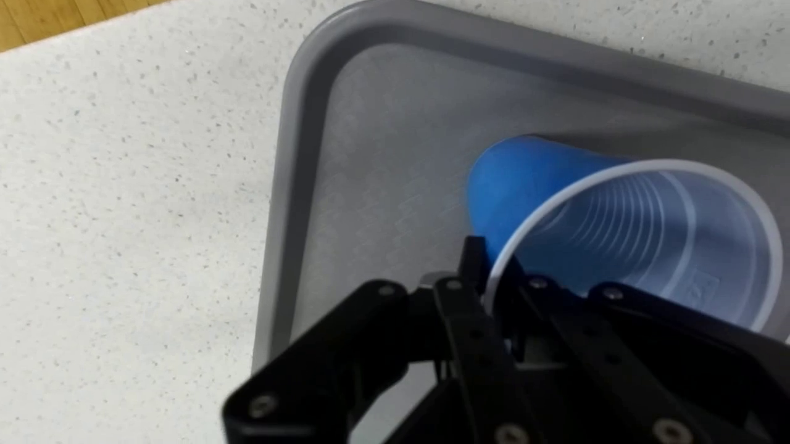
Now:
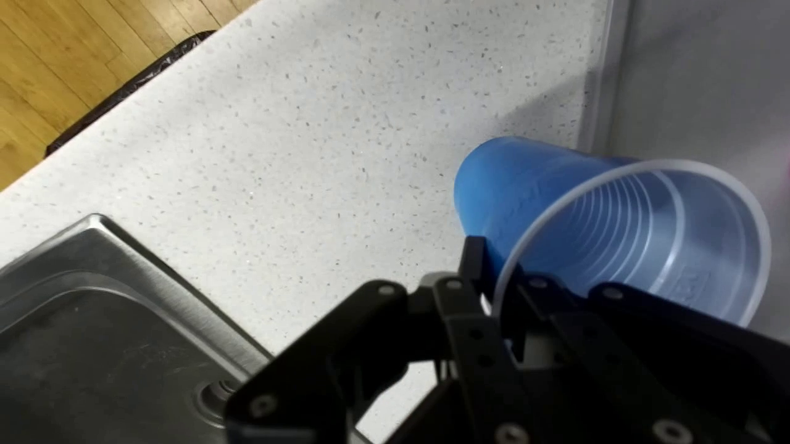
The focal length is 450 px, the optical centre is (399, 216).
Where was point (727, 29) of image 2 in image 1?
[403, 233]
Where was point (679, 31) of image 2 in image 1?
[358, 220]
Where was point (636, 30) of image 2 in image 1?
[317, 206]
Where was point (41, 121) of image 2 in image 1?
out of view
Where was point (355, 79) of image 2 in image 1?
[54, 160]
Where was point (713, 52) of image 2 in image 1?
[391, 248]
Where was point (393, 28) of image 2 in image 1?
[91, 128]
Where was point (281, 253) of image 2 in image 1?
out of view
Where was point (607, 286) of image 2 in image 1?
on the gripper
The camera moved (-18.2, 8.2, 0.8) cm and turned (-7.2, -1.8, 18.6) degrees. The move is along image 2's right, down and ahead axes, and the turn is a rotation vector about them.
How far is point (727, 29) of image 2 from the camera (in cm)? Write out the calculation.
Match in image 1: (403, 233)
Lens distortion: small
Without the rotation = (403, 233) rotated by (7.2, 1.8, -18.6) degrees = (413, 173)
Shift in x = 413 - 727 = -314 px
Pixels from centre = 413 - 399 = 14 px
Depth = (focal length * move right - pixels from centre * move ahead) / shift = (450 * (-18.2) - 14 * 0.8) / (-314) = (-8190 - 11.2) / (-314) = -8201.2 / (-314) = 26.1 cm
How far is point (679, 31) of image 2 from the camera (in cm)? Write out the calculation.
Match in image 1: (358, 220)
Lens distortion: small
Without the rotation = (358, 220) rotated by (7.2, 1.8, -18.6) degrees = (366, 175)
Shift in x = 366 - 679 = -313 px
Pixels from centre = 366 - 399 = -33 px
Depth = (focal length * move right - pixels from centre * move ahead) / shift = (450 * (-18.2) - (-33) * 0.8) / (-313) = (-8190 - (-26.4)) / (-313) = -8163.6 / (-313) = 26.1 cm
